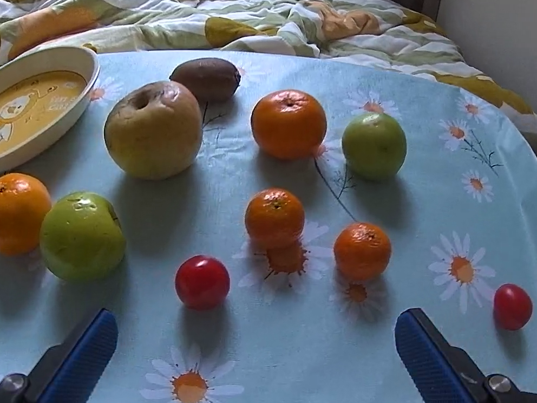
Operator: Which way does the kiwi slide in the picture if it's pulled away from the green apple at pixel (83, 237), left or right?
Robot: right
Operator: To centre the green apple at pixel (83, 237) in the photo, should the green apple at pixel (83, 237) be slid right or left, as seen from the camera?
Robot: right
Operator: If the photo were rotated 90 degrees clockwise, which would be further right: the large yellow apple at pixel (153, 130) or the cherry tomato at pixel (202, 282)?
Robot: the large yellow apple
